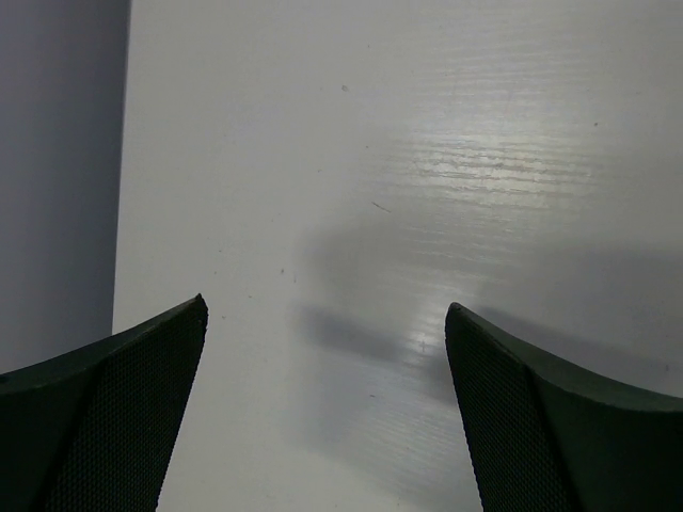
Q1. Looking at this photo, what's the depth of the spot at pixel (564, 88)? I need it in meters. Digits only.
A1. 0.135

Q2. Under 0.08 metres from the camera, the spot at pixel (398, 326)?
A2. no

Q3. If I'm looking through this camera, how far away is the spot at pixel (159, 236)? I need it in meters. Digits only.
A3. 0.240

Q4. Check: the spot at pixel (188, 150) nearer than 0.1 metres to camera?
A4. no

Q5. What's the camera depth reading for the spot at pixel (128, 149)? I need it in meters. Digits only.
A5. 0.249

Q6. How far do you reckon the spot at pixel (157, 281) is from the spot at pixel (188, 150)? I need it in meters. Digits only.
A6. 0.077

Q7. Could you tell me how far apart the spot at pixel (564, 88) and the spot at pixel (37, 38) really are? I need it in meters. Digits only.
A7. 0.283

